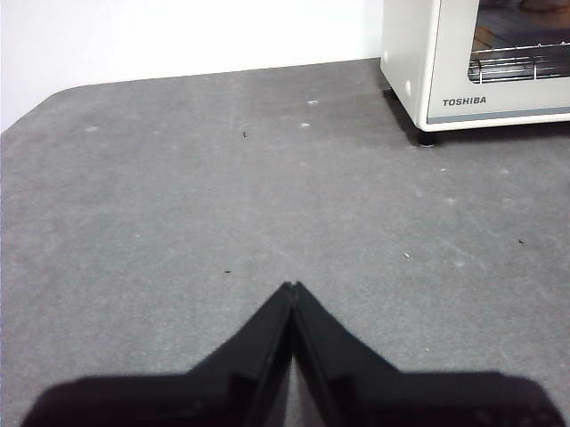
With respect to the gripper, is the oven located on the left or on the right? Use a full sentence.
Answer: The oven lies to the gripper's right.
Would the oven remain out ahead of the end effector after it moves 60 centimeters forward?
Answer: No.
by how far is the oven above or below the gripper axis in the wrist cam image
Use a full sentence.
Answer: The end-effector-frame vertical offset from the gripper line to the oven comes out to 6.9 centimeters up.
